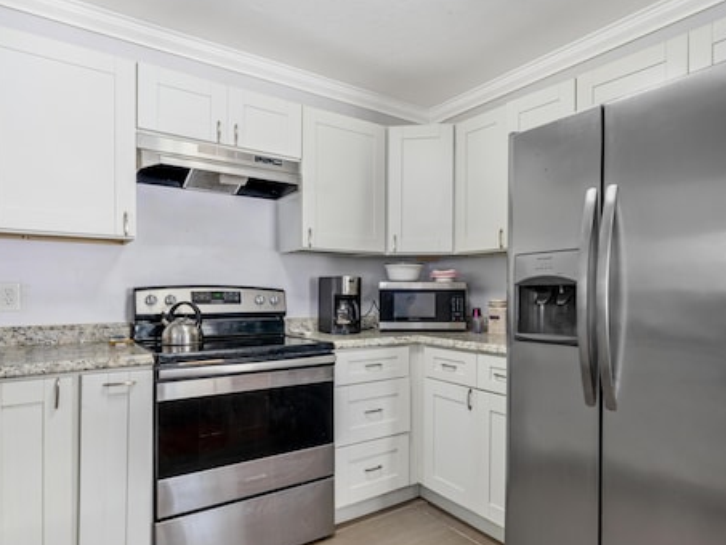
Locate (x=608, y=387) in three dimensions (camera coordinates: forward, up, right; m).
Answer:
(1.44, -0.36, 0.77)

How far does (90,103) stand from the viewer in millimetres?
2094

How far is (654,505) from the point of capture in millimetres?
1333

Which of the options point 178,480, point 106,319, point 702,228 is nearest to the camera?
point 702,228

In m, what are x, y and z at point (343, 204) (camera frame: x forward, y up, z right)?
(2.80, 0.39, -0.10)

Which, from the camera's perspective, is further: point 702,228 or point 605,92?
point 605,92

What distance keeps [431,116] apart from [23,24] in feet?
7.61

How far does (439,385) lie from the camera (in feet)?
8.08

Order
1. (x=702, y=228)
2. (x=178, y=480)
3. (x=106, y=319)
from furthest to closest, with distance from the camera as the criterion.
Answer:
(x=106, y=319), (x=178, y=480), (x=702, y=228)

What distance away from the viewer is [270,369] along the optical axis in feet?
6.97

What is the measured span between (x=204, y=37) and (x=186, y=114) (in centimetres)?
55

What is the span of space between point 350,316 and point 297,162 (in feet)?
2.92

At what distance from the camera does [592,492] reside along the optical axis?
1.50m

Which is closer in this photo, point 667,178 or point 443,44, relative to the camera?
point 667,178

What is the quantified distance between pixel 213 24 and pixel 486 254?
191 centimetres

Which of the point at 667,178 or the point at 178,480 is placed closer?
the point at 667,178

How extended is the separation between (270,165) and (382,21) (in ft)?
2.89

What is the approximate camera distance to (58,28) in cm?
232

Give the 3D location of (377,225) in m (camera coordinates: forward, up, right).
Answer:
(2.93, 0.28, 0.09)

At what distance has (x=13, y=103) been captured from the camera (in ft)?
6.40

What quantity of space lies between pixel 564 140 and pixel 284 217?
1673 millimetres

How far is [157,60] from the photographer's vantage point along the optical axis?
2555 mm

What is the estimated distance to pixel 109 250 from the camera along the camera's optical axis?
2405 mm
